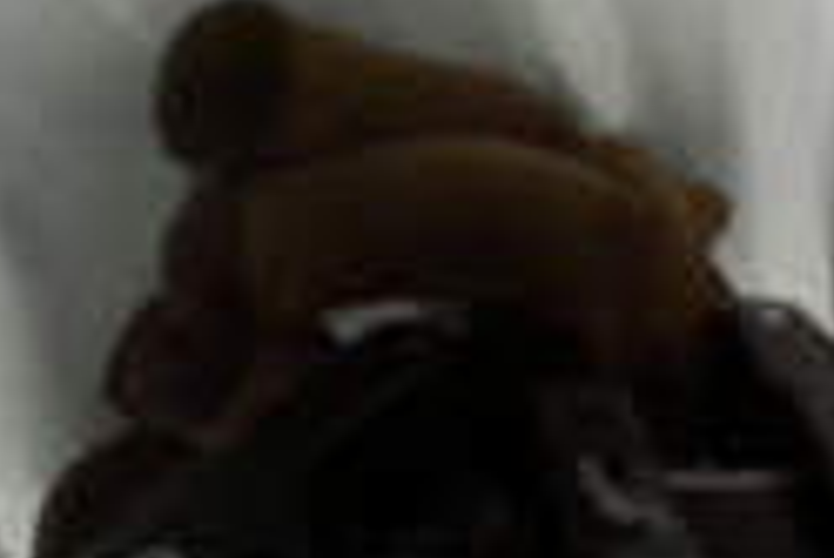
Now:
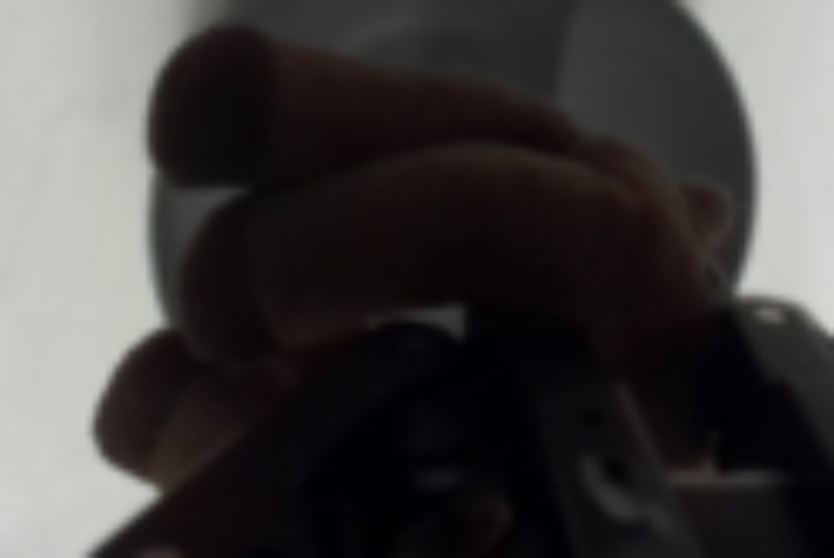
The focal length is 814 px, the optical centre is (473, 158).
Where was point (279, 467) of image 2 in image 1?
on the gripper
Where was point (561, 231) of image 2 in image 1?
moved
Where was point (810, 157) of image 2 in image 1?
out of view
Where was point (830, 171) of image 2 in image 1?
out of view
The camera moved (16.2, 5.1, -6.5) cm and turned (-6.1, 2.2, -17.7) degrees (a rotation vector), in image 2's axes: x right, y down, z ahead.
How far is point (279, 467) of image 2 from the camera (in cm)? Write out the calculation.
Same point in image 1: it moves with the camera, so can't triangulate
Depth ≈ 8.9 cm
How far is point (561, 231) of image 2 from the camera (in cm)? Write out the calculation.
Same point in image 1: it moved, so can't triangulate
Depth ≈ 11.2 cm
